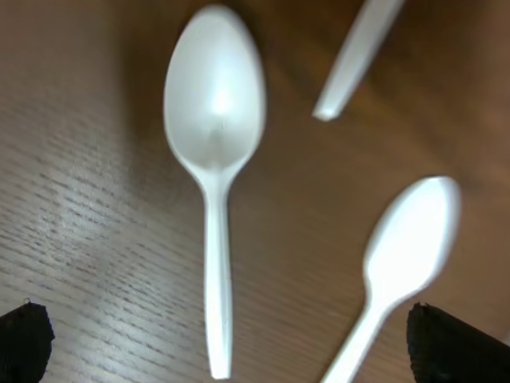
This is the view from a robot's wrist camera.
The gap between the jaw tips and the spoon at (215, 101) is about nine centimetres.
